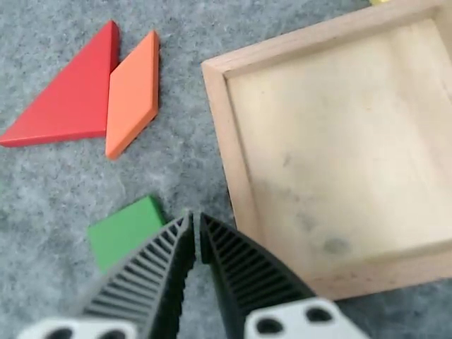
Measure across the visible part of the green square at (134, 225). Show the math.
Real size ~ 3.7 cm
Edges: (92, 251), (162, 209)
Size in pixels = sqrt((162 - 92)**2 + (251 - 209)**2) = 82 px
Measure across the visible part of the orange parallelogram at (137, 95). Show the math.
Real size ~ 2.7 cm
Edges: (108, 93), (158, 97)
Size in pixels = sqrt((158 - 108)**2 + (97 - 93)**2) = 50 px
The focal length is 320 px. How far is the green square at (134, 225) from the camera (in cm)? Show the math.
Depth = focal length * real size / size in pixels = 320 * 3.7 / 82 = 14.4 cm
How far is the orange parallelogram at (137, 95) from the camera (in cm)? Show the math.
Depth = focal length * real size / size in pixels = 320 * 2.7 / 50 = 17.3 cm
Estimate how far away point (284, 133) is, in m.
0.150
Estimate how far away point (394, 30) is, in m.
0.151
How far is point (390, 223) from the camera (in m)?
0.134
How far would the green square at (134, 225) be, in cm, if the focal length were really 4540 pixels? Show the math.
Depth = focal length * real size / size in pixels = 4540 * 3.7 / 82 = 204.9 cm
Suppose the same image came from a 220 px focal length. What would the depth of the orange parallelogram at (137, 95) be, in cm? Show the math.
Depth = focal length * real size / size in pixels = 220 * 2.7 / 50 = 11.9 cm
